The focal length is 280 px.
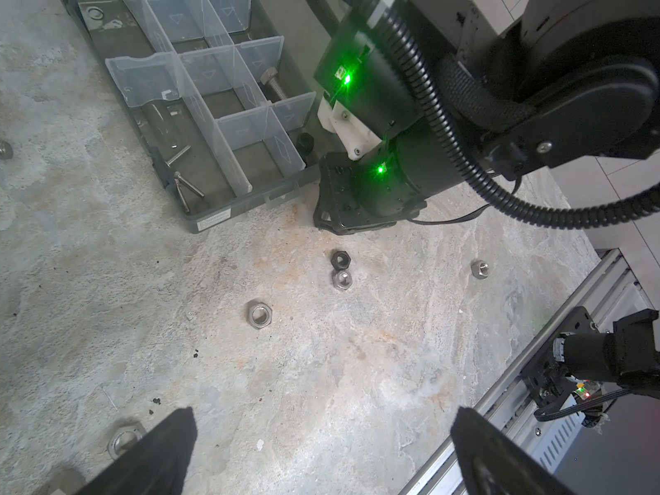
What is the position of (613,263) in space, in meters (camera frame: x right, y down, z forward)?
(0.574, 0.032, 0.569)

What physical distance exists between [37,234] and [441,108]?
0.338m

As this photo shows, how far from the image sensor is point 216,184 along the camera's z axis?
317mm

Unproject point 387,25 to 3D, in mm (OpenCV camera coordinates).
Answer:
(29, -104, 146)

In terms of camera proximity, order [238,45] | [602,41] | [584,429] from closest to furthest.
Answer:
[602,41]
[238,45]
[584,429]

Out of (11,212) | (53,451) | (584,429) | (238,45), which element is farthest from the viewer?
(584,429)

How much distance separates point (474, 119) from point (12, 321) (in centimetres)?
36.5

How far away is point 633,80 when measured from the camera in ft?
0.396

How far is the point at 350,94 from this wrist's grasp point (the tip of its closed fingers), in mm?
173

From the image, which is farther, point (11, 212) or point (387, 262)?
point (387, 262)

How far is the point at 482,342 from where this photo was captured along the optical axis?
0.396 metres

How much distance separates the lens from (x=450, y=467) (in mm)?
319

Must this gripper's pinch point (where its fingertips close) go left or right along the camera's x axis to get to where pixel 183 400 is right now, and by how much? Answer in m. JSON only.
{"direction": "left", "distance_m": 0.132}

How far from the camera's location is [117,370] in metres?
0.235

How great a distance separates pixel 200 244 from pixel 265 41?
0.233 m

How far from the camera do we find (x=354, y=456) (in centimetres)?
28.7

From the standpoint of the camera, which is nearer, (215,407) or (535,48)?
(535,48)

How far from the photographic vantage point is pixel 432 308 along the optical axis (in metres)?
0.382

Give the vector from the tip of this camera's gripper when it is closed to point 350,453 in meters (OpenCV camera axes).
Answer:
(0.025, 0.151, 0.195)

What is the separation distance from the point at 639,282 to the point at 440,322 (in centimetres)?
53.2

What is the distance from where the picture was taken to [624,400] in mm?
471

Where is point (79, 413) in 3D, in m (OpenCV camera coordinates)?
(-0.206, 0.127, 0.218)

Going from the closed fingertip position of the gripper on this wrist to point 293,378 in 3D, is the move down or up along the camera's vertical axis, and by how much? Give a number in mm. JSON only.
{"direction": "down", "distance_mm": 75}

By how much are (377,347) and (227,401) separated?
0.174 m

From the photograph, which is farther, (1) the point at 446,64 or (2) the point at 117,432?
(2) the point at 117,432

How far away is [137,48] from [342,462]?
19.33 inches

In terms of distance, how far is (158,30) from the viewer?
29.3 centimetres
